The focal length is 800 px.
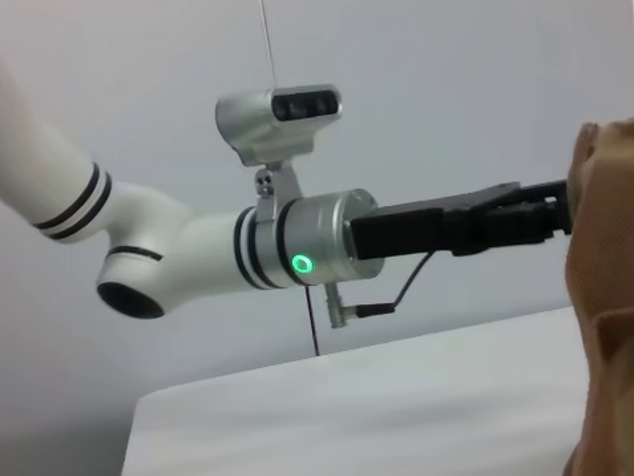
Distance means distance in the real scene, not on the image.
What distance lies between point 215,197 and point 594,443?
62.1 cm

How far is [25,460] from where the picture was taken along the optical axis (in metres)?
0.83

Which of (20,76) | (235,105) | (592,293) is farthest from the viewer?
(20,76)

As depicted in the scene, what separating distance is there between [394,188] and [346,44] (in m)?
0.16

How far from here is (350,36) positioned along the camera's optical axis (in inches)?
32.64

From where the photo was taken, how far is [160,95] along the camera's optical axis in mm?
815

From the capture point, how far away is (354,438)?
59.5 centimetres

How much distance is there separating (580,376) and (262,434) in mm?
260

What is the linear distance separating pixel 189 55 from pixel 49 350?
12.86 inches

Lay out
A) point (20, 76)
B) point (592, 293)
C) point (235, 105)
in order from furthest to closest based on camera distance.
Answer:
point (20, 76) → point (235, 105) → point (592, 293)

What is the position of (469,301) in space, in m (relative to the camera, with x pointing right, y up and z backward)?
(0.167, -0.069, -0.874)

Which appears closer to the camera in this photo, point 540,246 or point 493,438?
point 493,438

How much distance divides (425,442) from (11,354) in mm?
456

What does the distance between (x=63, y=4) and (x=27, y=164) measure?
1.021 feet

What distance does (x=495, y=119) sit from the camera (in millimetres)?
855

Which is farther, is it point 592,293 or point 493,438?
point 493,438

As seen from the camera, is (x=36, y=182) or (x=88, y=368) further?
(x=88, y=368)

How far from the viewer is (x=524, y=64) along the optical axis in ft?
2.80

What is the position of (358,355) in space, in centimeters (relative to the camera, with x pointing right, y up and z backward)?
(4.2, -12.0, -81.9)

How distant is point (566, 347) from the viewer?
0.74 metres

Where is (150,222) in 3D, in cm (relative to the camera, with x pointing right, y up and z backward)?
(-12.5, 1.2, -61.2)

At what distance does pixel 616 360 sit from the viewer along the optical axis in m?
0.26

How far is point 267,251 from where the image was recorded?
0.56 m
